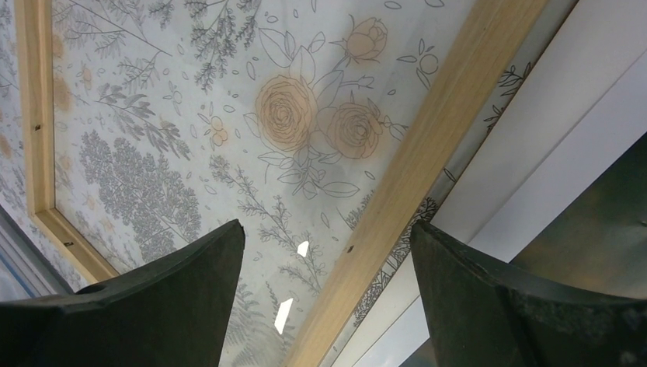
which is deeper the surface at (318,192) or the surface at (148,22) -> The surface at (148,22).
The surface at (491,103) is how far from the camera? -> 12.7cm.
I'd like the distance from the camera to the surface at (467,229). -> 14.3cm.
